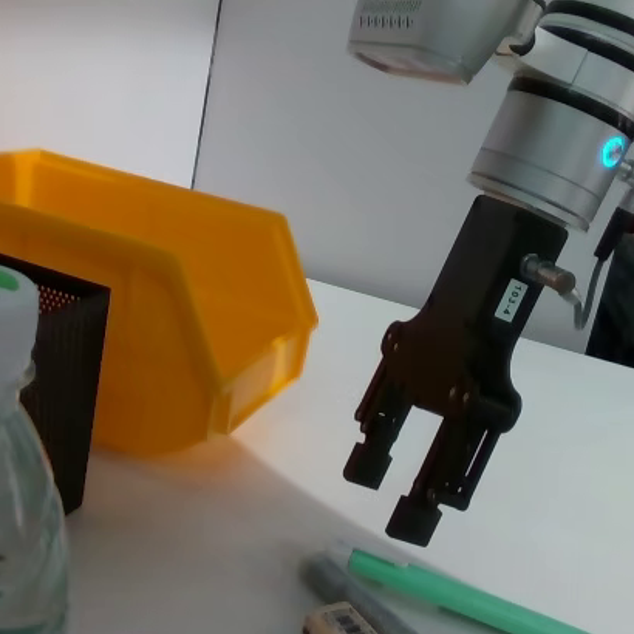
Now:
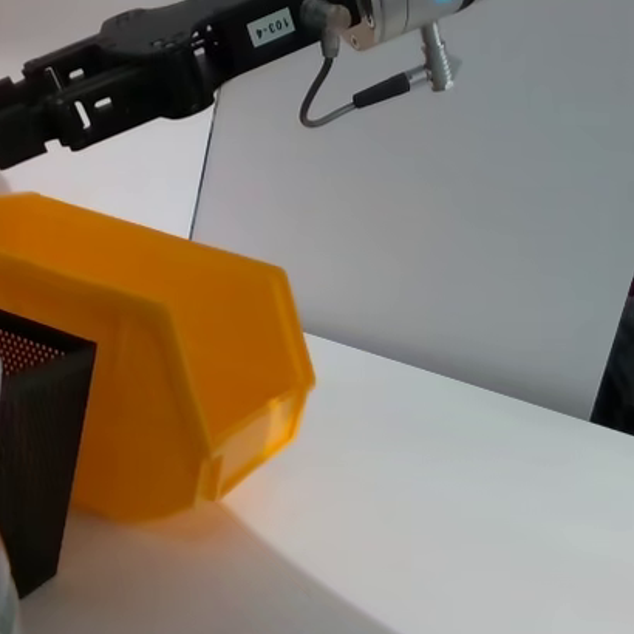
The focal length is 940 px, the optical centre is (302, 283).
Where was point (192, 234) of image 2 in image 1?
[194, 184]
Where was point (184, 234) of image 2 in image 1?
[187, 184]
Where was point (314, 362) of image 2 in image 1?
[316, 303]
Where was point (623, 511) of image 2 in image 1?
[616, 436]
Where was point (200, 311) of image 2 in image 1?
[205, 258]
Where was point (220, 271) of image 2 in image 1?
[223, 219]
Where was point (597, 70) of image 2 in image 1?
hidden
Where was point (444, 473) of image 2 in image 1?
hidden
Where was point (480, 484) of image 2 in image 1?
hidden
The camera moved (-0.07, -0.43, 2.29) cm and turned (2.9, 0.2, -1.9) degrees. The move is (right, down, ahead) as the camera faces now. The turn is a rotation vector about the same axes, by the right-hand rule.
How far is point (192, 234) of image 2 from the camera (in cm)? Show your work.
In image 1: (194, 184)
Lens distortion: small
Corrected for the turn = (194, 184) rotated by (-2.9, -0.2, 1.9) degrees = (194, 228)
Disparity in y = 228 - 234 = -6 px, too small to triangulate
Depth by eye ≈ 91.3 cm
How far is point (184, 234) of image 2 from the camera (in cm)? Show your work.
In image 1: (187, 184)
Lens distortion: small
Corrected for the turn = (187, 184) rotated by (-2.9, -0.2, 1.9) degrees = (187, 228)
Disparity in y = 228 - 234 = -6 px, too small to triangulate
Depth by eye ≈ 89.6 cm
